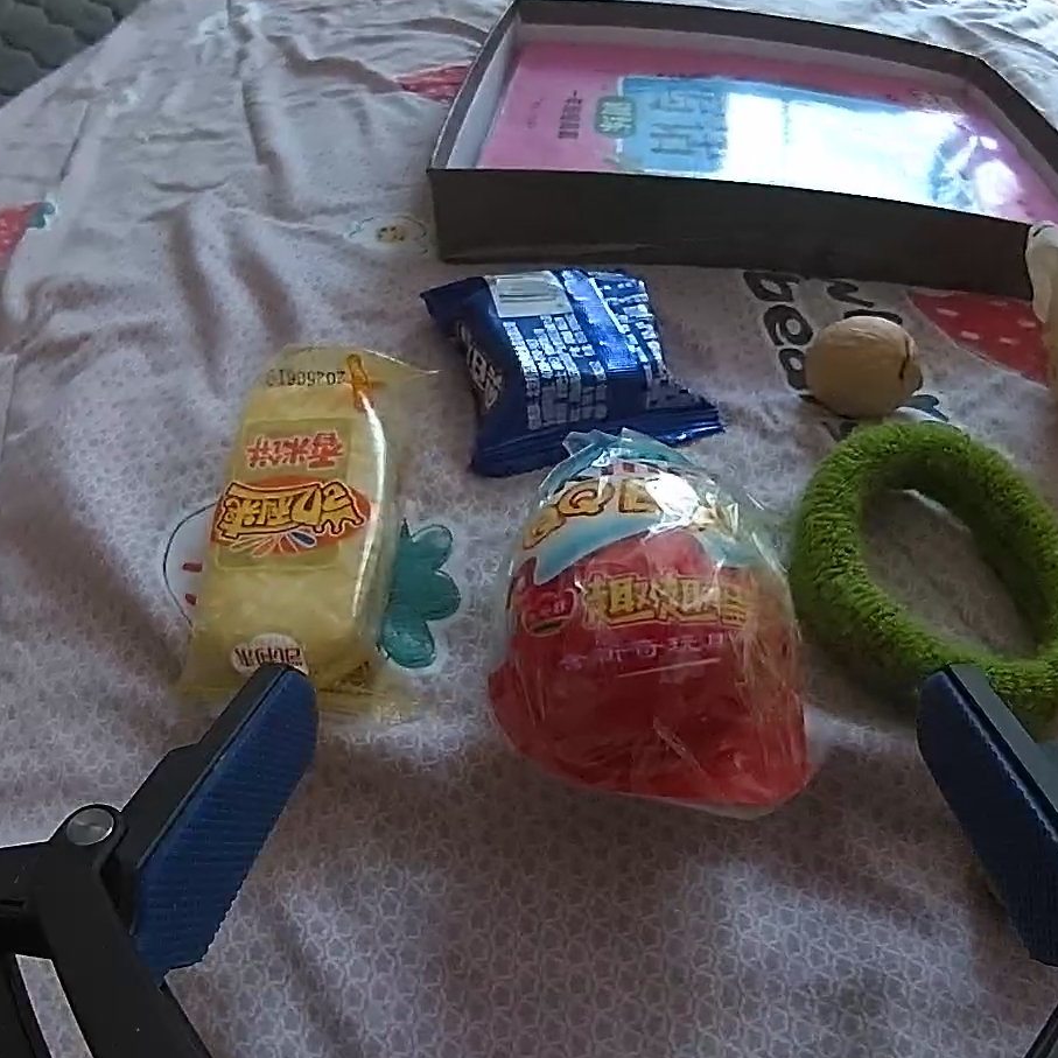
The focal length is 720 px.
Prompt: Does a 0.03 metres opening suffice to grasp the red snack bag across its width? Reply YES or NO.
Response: NO.

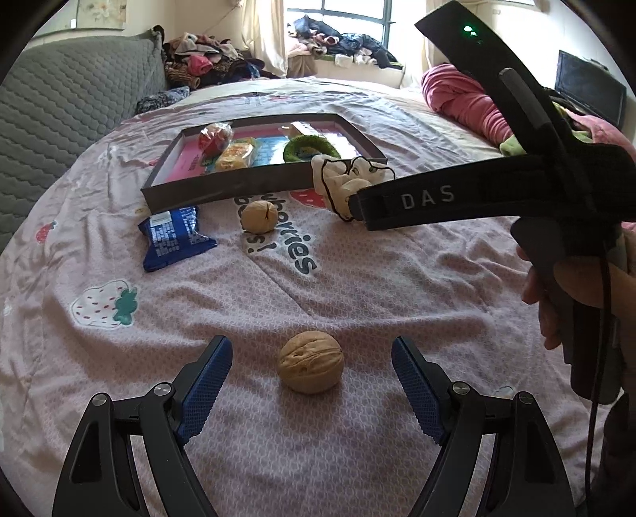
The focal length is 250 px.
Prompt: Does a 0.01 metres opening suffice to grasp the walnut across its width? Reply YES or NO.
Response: NO.

